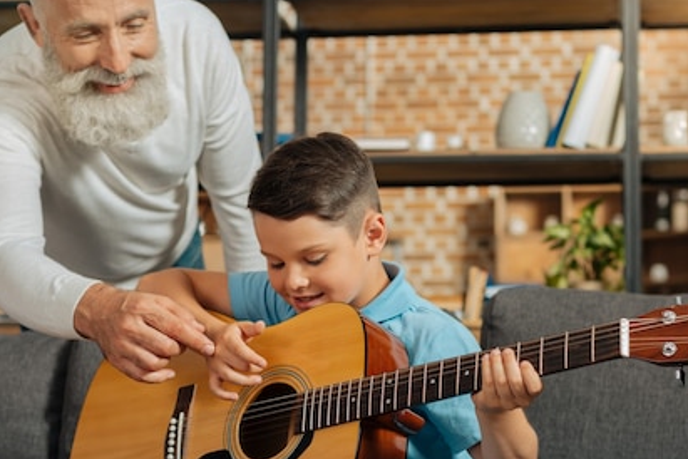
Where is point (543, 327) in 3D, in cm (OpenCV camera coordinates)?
(31, 15, 183)

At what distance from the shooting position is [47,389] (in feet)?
6.62

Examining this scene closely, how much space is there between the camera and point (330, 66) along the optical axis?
8.13 m

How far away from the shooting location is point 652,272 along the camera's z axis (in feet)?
23.6

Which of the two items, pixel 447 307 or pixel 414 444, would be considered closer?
pixel 414 444

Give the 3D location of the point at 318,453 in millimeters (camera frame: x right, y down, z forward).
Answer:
(-29, 260, 1395)

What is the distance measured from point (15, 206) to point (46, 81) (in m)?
0.23

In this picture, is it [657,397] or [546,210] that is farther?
[546,210]

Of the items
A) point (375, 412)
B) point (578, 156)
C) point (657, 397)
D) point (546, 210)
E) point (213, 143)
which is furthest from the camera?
point (546, 210)

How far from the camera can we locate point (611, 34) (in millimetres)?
7965

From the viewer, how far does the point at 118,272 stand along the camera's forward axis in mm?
2313

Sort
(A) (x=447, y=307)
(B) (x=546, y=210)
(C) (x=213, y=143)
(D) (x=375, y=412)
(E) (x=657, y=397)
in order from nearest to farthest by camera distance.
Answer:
(D) (x=375, y=412)
(E) (x=657, y=397)
(C) (x=213, y=143)
(A) (x=447, y=307)
(B) (x=546, y=210)

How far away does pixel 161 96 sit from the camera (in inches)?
80.8

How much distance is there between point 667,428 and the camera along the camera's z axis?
1.72 metres

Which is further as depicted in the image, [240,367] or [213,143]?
[213,143]

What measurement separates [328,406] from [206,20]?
1095 millimetres

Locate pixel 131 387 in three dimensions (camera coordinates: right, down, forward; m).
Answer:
(-0.30, 0.22, 1.71)

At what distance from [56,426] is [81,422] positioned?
0.98 feet

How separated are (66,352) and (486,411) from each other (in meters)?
0.96

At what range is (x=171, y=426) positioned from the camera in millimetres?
1595

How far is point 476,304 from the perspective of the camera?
12.5ft

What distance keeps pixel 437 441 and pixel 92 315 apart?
0.51m

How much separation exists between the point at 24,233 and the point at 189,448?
57 centimetres
